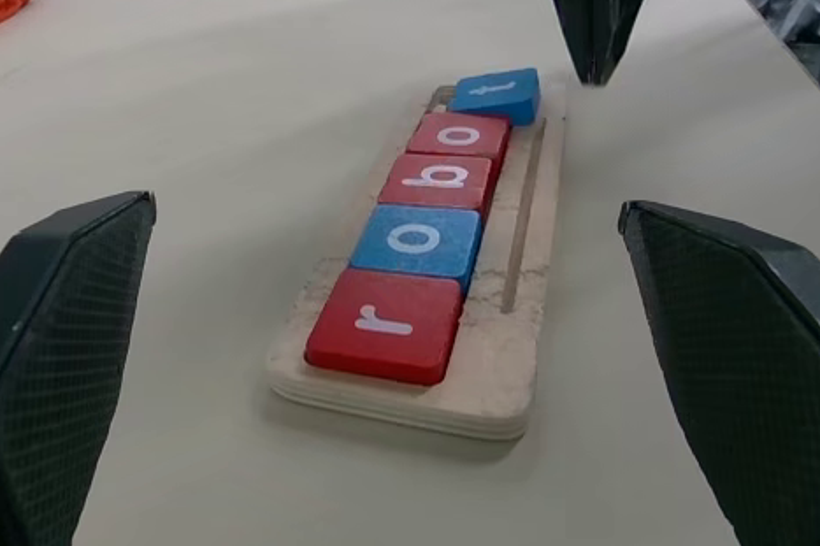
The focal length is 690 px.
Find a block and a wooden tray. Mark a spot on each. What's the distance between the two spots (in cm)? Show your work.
Block: pixel (385, 323), depth ≈ 15.9 cm
Wooden tray: pixel (483, 397), depth ≈ 14.5 cm
Offset across the image ≈ 2.4 cm
Depth offset = 15.9 - 14.5 = 1.4 cm
Total distance = √(offset across the image² + depth offset²) = √(2.4² + 1.4²) = 2.8 cm
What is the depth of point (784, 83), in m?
0.27
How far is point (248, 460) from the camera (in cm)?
14.5
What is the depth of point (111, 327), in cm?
8.3
